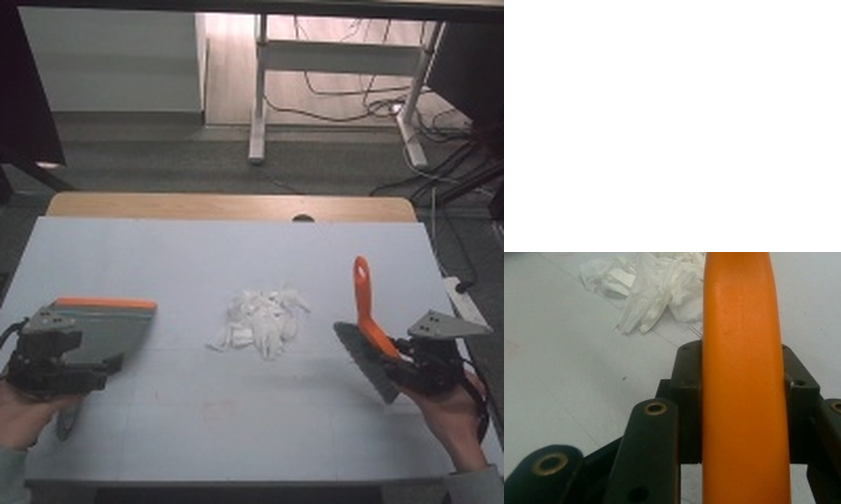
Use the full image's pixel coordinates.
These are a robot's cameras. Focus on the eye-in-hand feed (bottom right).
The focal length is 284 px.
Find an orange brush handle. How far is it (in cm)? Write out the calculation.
Location: (744, 322)
Endpoints: (702, 348), (781, 348)
Size in the image = 781 - 702 = 79 px
Actual size ~ 2.3 cm
Distance from the camera = focal length * actual size / size in the image = 284 * 2.3 / 79 = 8.3 cm
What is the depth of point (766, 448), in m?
0.070
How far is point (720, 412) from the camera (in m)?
0.073
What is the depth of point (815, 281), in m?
0.273
